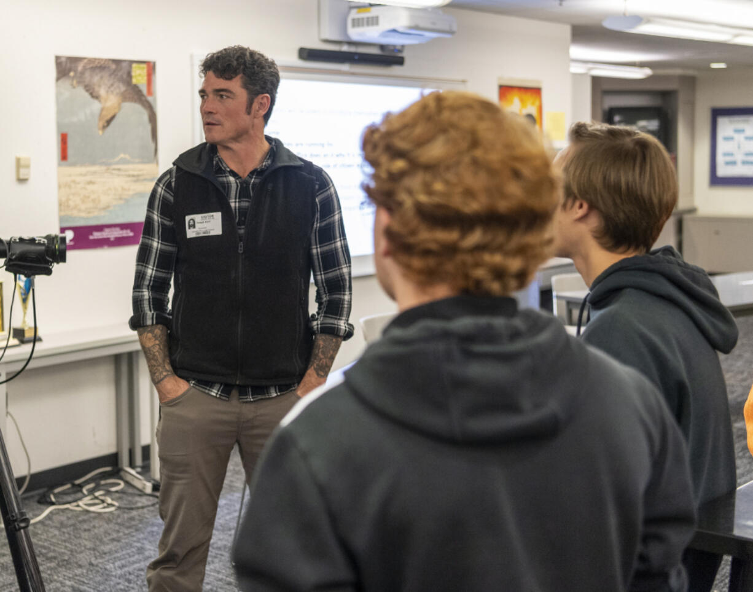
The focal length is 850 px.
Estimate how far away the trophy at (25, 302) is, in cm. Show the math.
Endpoints: (22, 275), (22, 344)
Physical size: about 28.4 cm
Size in the image = 344 - 275 = 69 px
Distance from the camera = focal length * physical size / size in the image = 850 * 28.4 / 69 = 349.9 cm
